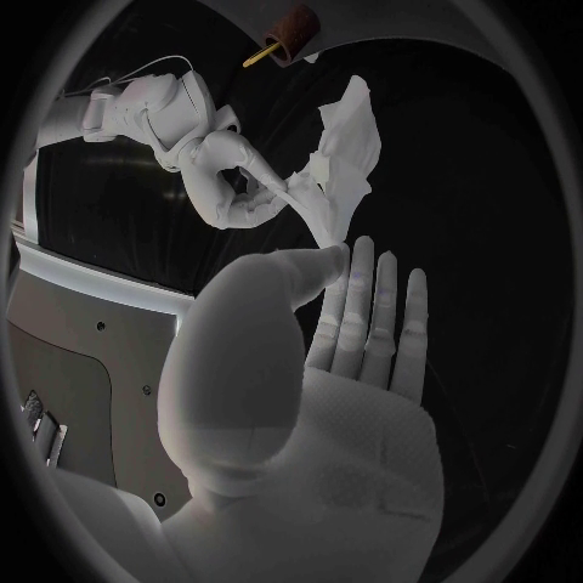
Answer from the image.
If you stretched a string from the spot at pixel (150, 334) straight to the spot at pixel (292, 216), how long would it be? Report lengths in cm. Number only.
130.2
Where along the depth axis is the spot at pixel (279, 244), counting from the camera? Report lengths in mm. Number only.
722
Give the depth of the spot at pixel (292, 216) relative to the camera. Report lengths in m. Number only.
0.682
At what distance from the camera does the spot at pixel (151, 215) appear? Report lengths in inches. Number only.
35.2
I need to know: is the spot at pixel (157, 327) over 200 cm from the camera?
no
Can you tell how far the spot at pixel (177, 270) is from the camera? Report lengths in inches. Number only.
50.1
